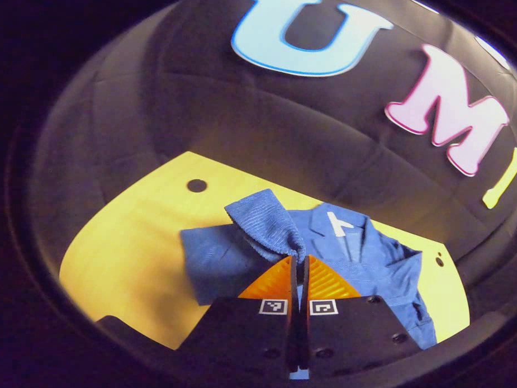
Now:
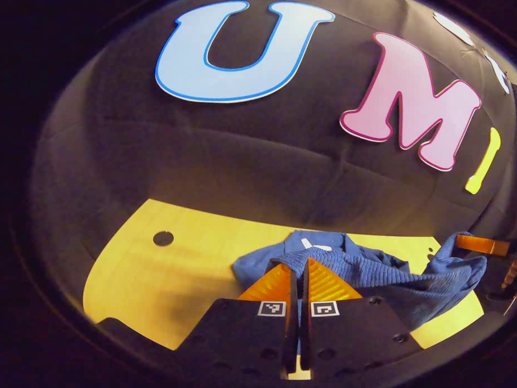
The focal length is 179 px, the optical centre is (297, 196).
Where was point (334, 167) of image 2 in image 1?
[372, 148]
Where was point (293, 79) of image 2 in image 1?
[353, 67]
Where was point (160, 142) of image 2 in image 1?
[220, 98]
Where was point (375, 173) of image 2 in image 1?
[406, 162]
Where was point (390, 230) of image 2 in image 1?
[407, 225]
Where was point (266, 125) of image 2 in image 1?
[323, 100]
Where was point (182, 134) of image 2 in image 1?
[244, 94]
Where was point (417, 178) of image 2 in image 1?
[442, 177]
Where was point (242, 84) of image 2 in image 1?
[309, 63]
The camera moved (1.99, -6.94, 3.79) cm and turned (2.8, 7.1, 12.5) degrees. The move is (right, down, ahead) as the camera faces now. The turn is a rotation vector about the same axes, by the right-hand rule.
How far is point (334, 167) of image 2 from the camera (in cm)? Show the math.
In image 1: (372, 148)
Lens distortion: too large to triangulate
Estimated depth ≈ 36.5 cm
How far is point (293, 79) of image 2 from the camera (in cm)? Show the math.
In image 1: (353, 67)
Lens distortion: too large to triangulate
Estimated depth ≈ 23.1 cm
